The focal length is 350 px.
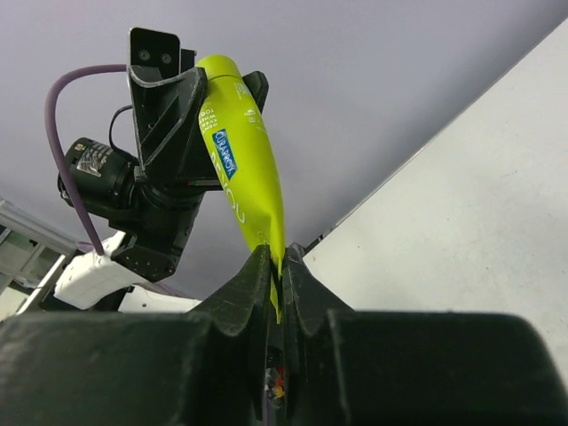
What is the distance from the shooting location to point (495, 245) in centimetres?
46.8

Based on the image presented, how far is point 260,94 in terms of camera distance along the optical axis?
200 millimetres

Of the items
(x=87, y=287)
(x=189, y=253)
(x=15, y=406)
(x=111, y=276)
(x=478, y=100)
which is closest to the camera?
(x=15, y=406)

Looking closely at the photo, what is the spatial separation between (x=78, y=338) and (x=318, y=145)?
2.332 feet

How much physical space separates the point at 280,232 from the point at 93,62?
0.61 metres

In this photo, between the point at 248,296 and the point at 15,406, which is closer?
the point at 15,406

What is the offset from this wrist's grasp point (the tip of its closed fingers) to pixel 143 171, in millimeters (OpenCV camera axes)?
(-89, -45, 81)

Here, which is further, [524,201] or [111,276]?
[524,201]

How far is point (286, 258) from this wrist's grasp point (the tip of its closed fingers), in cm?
2.4

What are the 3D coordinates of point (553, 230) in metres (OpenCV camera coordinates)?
(0.332, 0.023, 0.423)

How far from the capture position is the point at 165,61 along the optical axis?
30.5cm

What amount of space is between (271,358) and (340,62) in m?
0.53

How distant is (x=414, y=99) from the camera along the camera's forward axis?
0.70m

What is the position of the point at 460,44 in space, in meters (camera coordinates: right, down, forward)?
(0.337, -0.316, 0.654)

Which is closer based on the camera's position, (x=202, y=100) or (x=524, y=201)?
(x=202, y=100)

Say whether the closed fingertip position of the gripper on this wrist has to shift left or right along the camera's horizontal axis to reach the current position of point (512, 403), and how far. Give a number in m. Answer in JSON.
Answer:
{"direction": "right", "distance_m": 0.022}

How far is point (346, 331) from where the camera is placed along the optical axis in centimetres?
3.2

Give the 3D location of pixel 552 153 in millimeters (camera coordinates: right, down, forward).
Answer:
(374, -80, 478)

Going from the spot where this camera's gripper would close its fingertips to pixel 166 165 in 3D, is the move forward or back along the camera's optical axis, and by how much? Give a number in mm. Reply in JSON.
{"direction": "forward", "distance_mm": 76}

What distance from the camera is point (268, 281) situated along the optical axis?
11.0 centimetres

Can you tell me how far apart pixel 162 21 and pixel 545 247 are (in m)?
0.65

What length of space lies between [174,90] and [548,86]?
1.977 feet

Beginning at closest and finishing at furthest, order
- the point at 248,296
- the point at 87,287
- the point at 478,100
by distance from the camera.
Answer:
1. the point at 248,296
2. the point at 87,287
3. the point at 478,100

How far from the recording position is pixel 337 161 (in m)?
0.74

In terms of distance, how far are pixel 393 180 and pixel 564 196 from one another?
30.2 cm

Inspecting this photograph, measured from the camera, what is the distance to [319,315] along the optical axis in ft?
0.25

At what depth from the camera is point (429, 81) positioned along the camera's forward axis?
2.236ft
